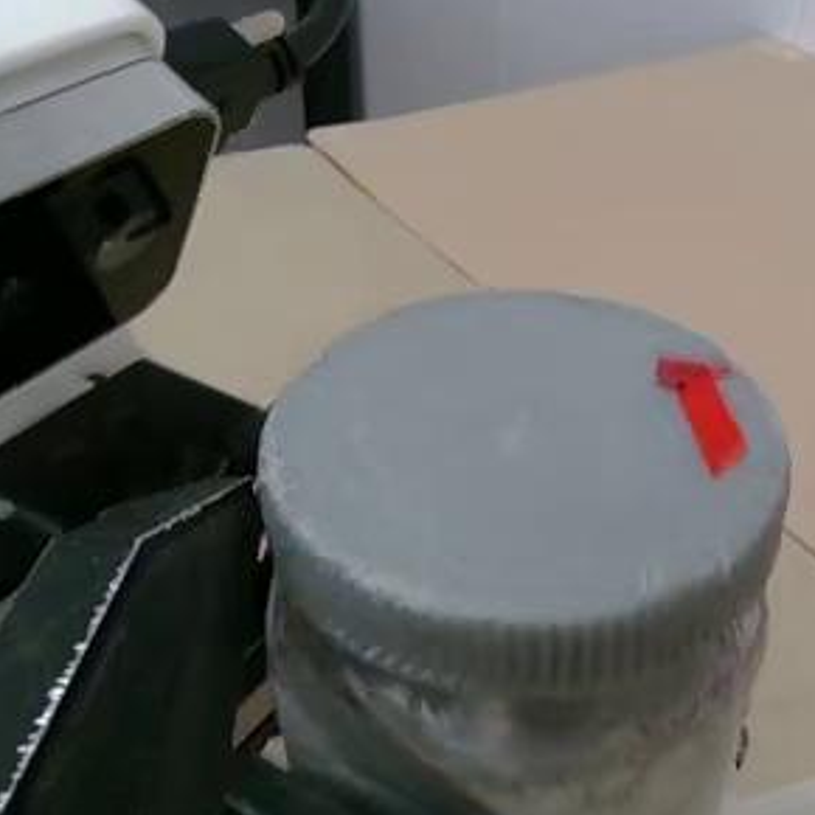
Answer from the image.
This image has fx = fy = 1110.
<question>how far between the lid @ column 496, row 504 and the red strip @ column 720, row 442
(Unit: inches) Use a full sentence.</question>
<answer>Taking depth into account, the lid @ column 496, row 504 and the red strip @ column 720, row 442 are 0.8 inches apart.</answer>
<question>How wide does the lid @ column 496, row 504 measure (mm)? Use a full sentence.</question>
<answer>The breadth of the lid @ column 496, row 504 is about 44 millimeters.</answer>
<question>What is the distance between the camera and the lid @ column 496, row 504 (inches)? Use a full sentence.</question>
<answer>The estimated depth of the lid @ column 496, row 504 from the camera is 3.5 inches.</answer>
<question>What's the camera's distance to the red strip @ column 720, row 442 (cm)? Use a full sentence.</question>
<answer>The red strip @ column 720, row 442 is at a depth of 9.6 centimeters.</answer>
